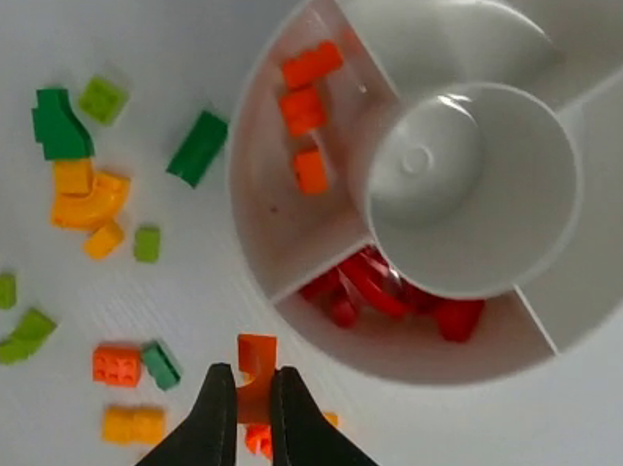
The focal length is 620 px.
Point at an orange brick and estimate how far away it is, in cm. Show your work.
Location: (115, 363)
Opposite edges: (93, 366), (140, 366)
Size in the image = 140 − 93 = 47 px
Real size ≈ 2.5 cm
Depth = focal length × real size / size in the image = 620 × 2.5 / 47 = 33.0 cm
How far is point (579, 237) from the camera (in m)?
0.236
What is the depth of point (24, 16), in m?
0.278
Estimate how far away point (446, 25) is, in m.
0.250
